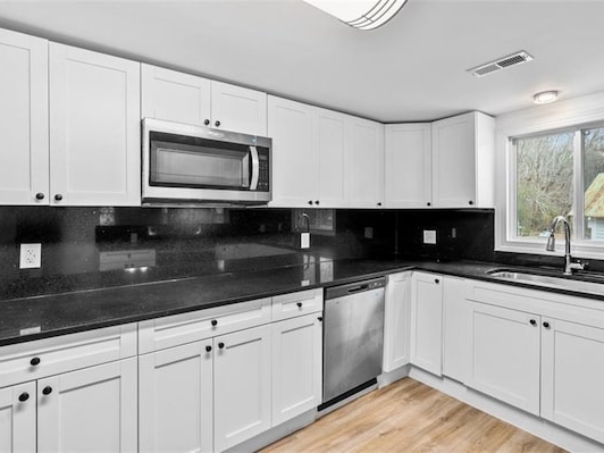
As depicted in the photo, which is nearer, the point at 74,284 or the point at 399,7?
the point at 399,7

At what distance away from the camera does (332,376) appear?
7.55 feet

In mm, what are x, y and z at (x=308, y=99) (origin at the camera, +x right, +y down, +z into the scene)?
(47, -953, 2555)

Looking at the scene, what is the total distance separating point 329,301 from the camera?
88.8 inches

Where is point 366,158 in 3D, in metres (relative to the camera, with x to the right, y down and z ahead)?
(0.57, -0.60, 3.02)

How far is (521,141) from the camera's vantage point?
2886 mm

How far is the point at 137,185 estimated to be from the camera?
6.10ft

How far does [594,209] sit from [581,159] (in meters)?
0.39

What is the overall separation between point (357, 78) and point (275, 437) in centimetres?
228

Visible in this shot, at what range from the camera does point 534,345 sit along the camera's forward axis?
6.93ft

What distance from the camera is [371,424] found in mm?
2239

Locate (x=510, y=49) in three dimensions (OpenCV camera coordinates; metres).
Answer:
(1.08, -0.92, 1.76)

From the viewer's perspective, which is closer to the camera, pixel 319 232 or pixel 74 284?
pixel 74 284

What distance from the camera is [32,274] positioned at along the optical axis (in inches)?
71.5

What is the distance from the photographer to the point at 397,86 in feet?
7.56

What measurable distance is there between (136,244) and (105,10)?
1.23 m

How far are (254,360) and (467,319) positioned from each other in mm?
1566

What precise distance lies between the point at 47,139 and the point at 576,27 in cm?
251

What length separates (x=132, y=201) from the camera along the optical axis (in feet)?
6.06

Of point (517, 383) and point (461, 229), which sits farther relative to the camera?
point (461, 229)

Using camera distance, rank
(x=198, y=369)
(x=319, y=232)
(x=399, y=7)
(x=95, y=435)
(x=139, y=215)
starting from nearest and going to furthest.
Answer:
(x=399, y=7), (x=95, y=435), (x=198, y=369), (x=139, y=215), (x=319, y=232)

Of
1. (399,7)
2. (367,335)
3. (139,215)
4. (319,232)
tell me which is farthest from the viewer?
(319,232)

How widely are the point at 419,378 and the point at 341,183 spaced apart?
1748 mm
